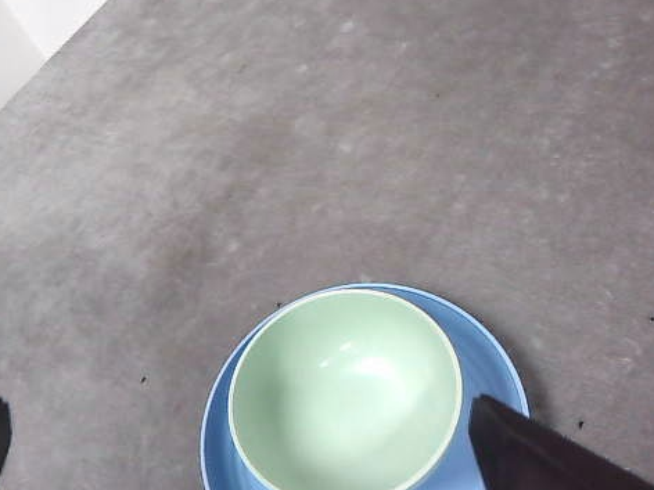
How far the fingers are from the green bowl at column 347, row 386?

30.4 cm

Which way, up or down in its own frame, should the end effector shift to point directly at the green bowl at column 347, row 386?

down

